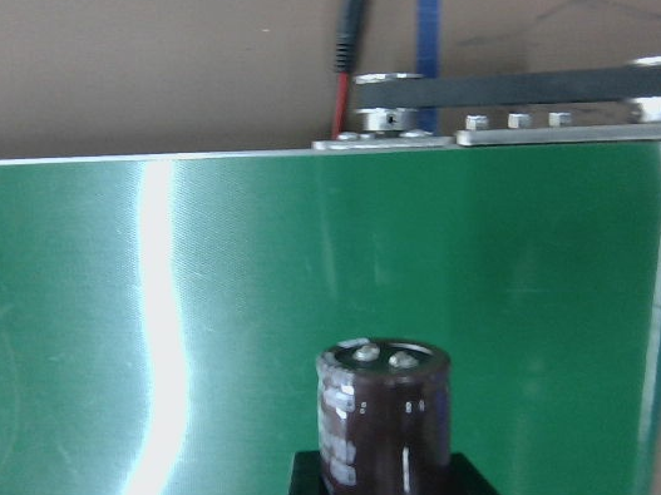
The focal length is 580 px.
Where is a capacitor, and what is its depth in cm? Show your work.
Location: (384, 404)
Edge pixels: (321, 455), (449, 455)
Apparent size = 449 - 321 = 128 px
Real size ~ 3.0 cm
Depth = focal length * real size / apparent size = 580 * 3.0 / 128 = 13.6 cm
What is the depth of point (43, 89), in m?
0.286
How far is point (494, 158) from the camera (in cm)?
20.4
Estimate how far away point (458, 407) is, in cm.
22.6
